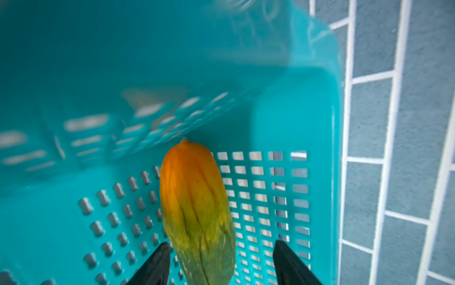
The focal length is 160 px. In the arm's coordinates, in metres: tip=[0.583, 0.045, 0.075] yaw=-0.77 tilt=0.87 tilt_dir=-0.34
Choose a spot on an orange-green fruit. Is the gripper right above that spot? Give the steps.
Orange-green fruit: pixel (195, 203)
Spot straight below the gripper: (204, 238)
Error right in the picture ≈ -0.005 m
Error up in the picture ≈ 0.022 m
Picture right, in the arm's axes = (cos(yaw), sin(yaw)) = (cos(-0.77), sin(-0.77)) = (0.718, -0.696)
Picture up, in the arm's axes = (-sin(yaw), cos(yaw)) = (0.696, 0.718)
Move = error right × picture right + error up × picture up = -0.005 × (0.718, -0.696) + 0.022 × (0.696, 0.718) = (0.012, 0.019) m
Target = tip + move = (0.583, 0.045) + (0.012, 0.019) = (0.595, 0.064) m
Length of the move = √(0.012² + 0.019²) = 0.022 m
Lined up (within 0.02 m)? 0.022 ≥ 0.02, so no
